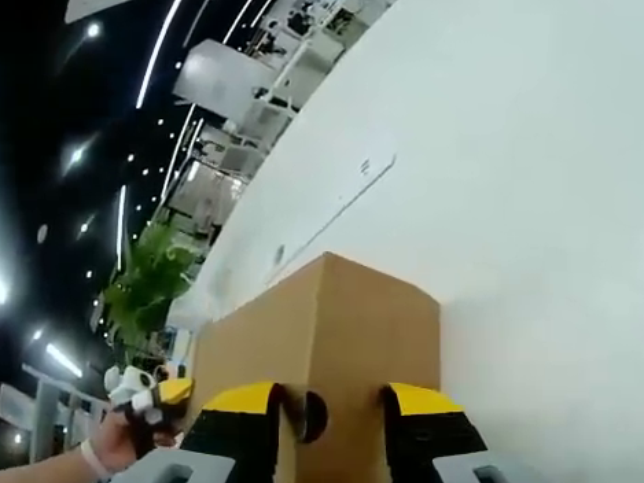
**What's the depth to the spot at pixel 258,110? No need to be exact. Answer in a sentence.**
The z-distance from the camera to the spot at pixel 258,110 is 2.7 m.

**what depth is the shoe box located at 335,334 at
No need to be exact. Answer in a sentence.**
The distance between the lens and the shoe box located at 335,334 is 0.1 m.

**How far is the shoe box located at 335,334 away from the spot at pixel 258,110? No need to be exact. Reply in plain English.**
Straight-line distance, the shoe box located at 335,334 to the spot at pixel 258,110: 3.1 m.

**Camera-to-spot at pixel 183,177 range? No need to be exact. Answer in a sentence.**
From the viewpoint of this photo, the spot at pixel 183,177 is 5.6 m away.

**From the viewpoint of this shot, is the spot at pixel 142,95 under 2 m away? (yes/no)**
No.

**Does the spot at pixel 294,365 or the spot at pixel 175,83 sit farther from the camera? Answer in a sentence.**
Measured from the camera, the farther of the spot at pixel 294,365 and the spot at pixel 175,83 is the spot at pixel 175,83.

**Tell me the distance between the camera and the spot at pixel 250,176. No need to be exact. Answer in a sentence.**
Measured from the camera, the spot at pixel 250,176 is 3.4 m away.

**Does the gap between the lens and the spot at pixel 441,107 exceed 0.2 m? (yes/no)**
Yes.

